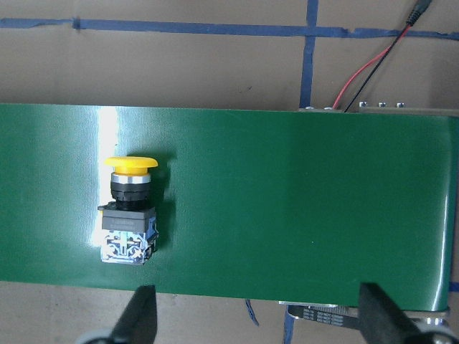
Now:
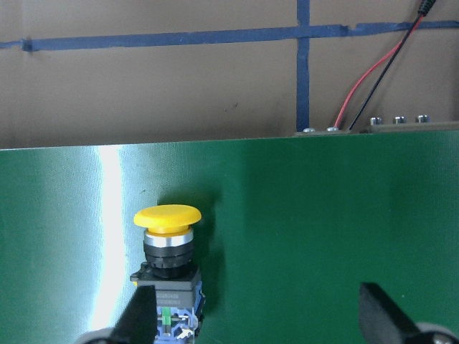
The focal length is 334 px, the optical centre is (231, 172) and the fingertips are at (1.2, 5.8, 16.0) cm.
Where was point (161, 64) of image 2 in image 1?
[190, 48]
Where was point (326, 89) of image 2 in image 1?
[326, 80]
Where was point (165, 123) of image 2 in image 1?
[187, 98]
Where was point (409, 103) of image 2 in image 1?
[394, 96]
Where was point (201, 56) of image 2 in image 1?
[224, 44]
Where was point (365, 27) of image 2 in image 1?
[362, 31]
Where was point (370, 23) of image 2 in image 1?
[366, 28]
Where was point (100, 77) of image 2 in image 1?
[135, 55]
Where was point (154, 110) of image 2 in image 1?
[179, 86]
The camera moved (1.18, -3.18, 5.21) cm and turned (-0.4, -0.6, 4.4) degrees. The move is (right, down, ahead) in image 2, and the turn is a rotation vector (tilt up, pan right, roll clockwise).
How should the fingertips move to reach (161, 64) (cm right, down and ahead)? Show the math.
Match in image 1: (190, 48)
Lens distortion: small
Without the rotation = (190, 48) rotated by (0.4, 0.6, -4.4) degrees = (184, 49)
Parallax in x = 184 - 161 = 23 px
Pixels from centre = 184 - 231 = -47 px
Depth = (focal length * move right - pixels from centre * move ahead) / parallax = (334 * 1.18 - (-47) * 5.21) / 23 = (394.12 - (-244.87)) / 23 = 638.99 / 23 = 27.8 cm
Right of the camera = (x - centre x) * depth / focal length = (161 - 231) * 27.8 / 334 = -5.8 cm
Down from the camera = (y - centre y) * depth / focal length = (64 - 172) * 27.8 / 334 = -9.0 cm
Offset = (right, down, depth) - fingertips = (-5.8, -9.0, 27.8) - (1.2, 5.8, 16.0) = (-7.0, -14.8, 11.8) cm
Would the fingertips close on that exact spot? no
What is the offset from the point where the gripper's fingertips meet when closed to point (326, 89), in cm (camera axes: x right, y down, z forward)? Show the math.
Match in image 1: (326, 80)
Lens distortion: small
Without the rotation = (326, 80) rotated by (0.4, 0.6, -4.4) degrees = (323, 70)
Parallax in y = 70 - 89 = -19 px
Pixels from centre = 70 - 172 = -102 px
Depth = (focal length * move down - pixels from centre * move ahead) / parallax = (334 * (-3.18) - (-102) * 5.21) / (-19) = (-1062.12 - (-531.42)) / (-19) = -530.7 / (-19) = 27.9 cm
Right of the camera = (x - centre x) * depth / focal length = (326 - 231) * 27.9 / 334 = 7.9 cm
Down from the camera = (y - centre y) * depth / focal length = (89 - 172) * 27.9 / 334 = -6.9 cm
Offset = (right, down, depth) - fingertips = (7.9, -6.9, 27.9) - (1.2, 5.8, 16.0) = (6.7, -12.7, 11.9) cm
Would the fingertips close on that exact spot? no
